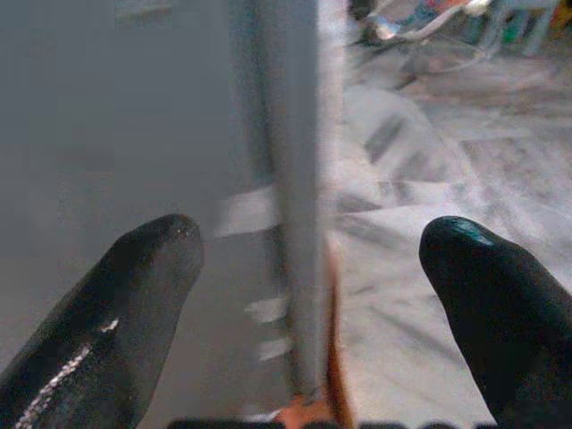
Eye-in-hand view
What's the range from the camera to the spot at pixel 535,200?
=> I'd estimate 112.9 centimetres.
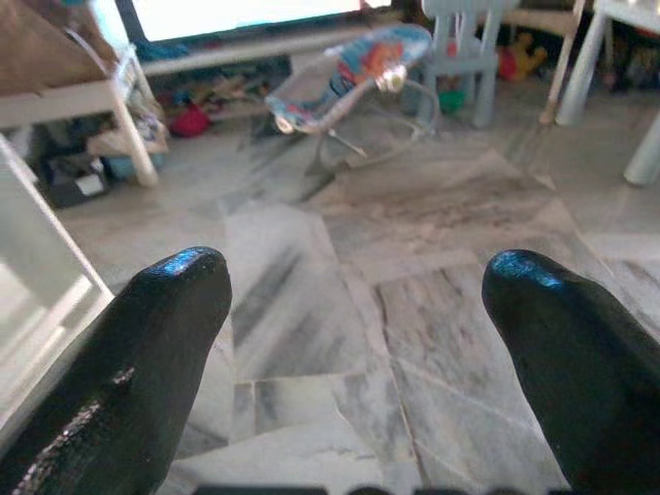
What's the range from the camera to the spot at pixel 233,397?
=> I'd estimate 91.3 centimetres.
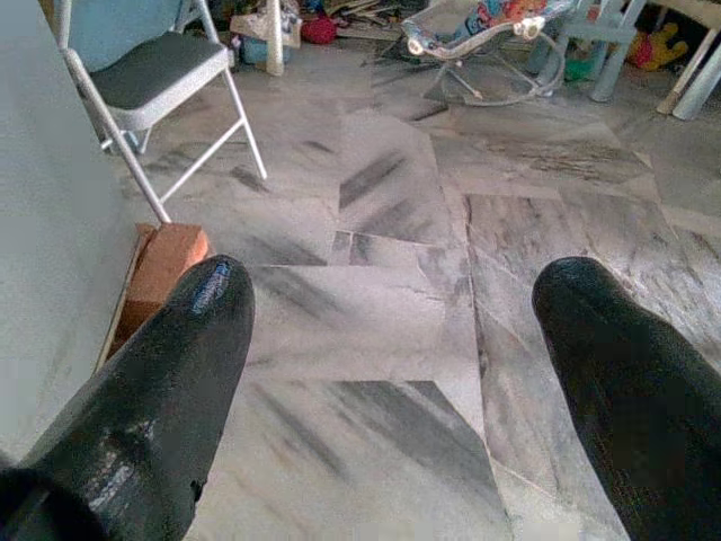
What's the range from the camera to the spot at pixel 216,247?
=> I'd estimate 116.5 centimetres.
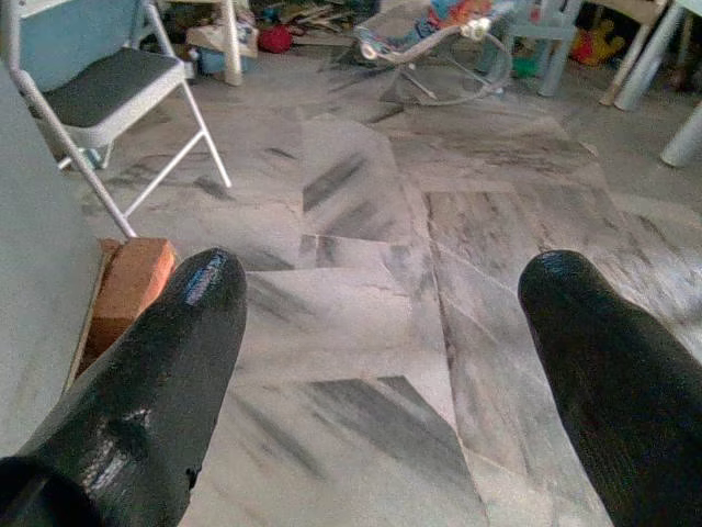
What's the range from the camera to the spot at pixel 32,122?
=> I'd estimate 62.9 centimetres.
